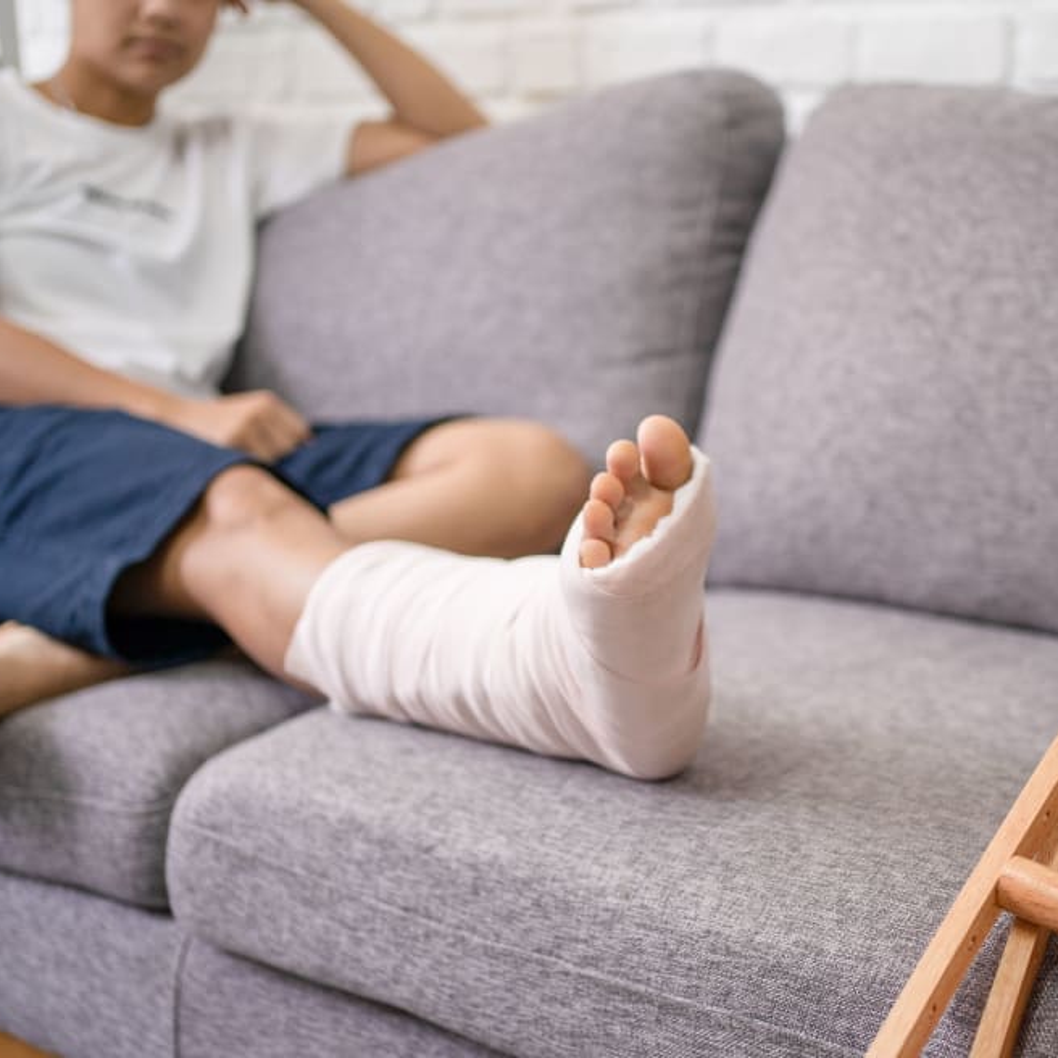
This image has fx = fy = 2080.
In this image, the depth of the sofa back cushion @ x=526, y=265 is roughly 179 cm.
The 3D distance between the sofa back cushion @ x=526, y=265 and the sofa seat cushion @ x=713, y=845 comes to 77 cm.
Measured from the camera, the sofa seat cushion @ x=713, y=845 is 116 cm away.
